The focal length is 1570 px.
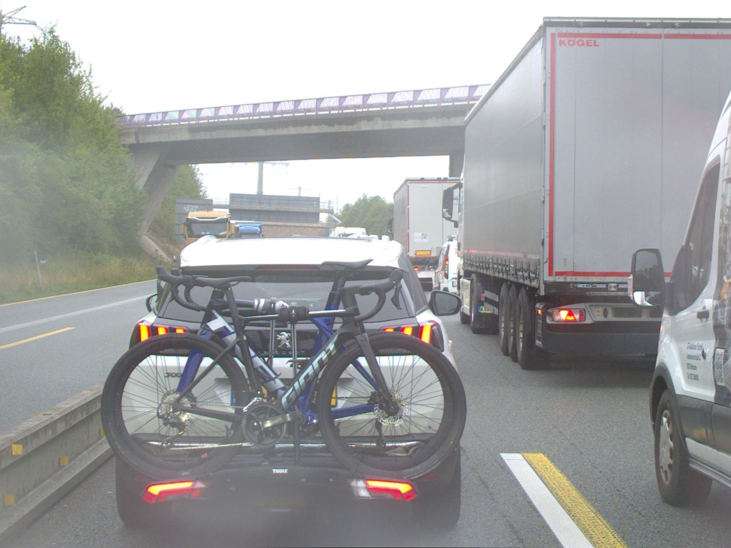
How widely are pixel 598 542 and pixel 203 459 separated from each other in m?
2.36

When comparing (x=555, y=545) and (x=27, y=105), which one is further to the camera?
(x=27, y=105)

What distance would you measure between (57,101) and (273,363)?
218ft

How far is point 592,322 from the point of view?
55.0ft

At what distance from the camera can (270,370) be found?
285 inches

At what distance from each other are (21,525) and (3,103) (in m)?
54.9

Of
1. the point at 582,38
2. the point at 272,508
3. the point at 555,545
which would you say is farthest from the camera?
the point at 582,38

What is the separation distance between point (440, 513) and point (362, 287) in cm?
107

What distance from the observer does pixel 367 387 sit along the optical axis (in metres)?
7.35

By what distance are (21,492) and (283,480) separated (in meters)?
1.89

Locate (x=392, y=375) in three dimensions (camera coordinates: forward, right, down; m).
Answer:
(7.38, 0.13, 0.48)

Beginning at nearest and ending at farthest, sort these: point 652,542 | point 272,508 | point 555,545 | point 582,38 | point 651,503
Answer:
point 272,508
point 555,545
point 652,542
point 651,503
point 582,38

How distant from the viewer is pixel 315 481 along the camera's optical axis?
6.92 metres

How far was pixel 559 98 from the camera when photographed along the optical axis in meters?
16.5

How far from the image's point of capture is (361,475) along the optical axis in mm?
6995

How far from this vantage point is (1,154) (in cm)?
5878

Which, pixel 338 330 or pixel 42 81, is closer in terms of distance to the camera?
pixel 338 330

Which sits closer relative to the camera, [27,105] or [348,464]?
[348,464]

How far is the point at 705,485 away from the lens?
8828 mm

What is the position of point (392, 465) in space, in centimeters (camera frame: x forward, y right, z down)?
(694, 12, 84)

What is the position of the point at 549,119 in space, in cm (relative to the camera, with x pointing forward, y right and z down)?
(1672, 196, -164)

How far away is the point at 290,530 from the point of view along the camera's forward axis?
6919mm

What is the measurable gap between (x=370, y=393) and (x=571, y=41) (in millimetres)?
9879
